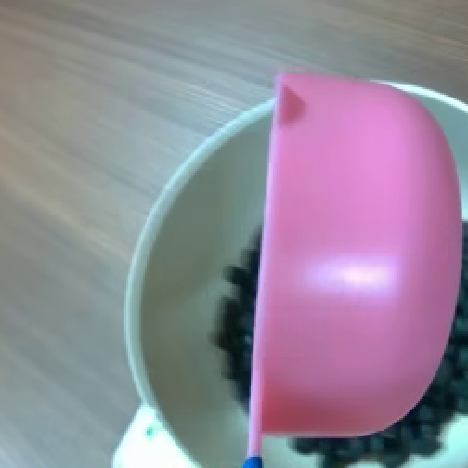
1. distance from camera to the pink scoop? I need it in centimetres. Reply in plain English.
That's 8.8 centimetres.
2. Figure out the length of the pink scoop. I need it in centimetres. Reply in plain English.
Maybe 5.9 centimetres.
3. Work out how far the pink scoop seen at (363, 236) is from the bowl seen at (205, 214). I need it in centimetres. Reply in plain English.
Close to 18.9 centimetres.
